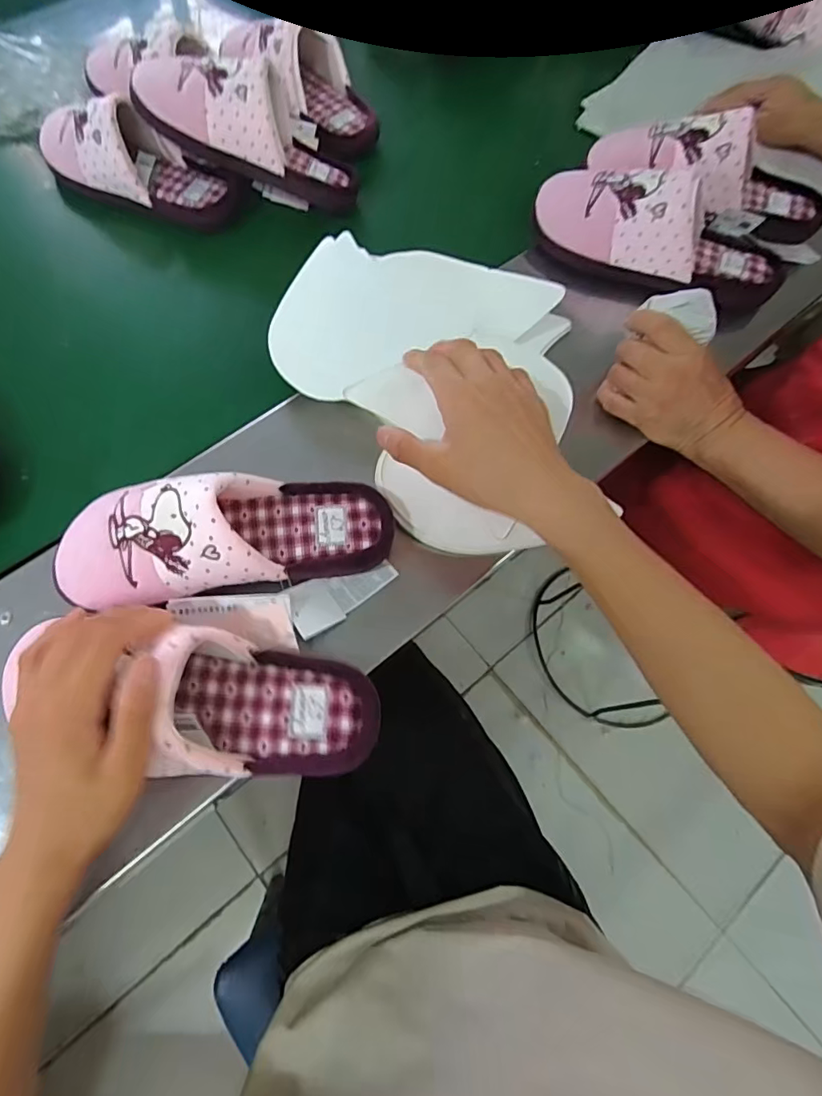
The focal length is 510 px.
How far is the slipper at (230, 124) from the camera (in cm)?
54.9
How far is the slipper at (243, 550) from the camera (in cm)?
38.1
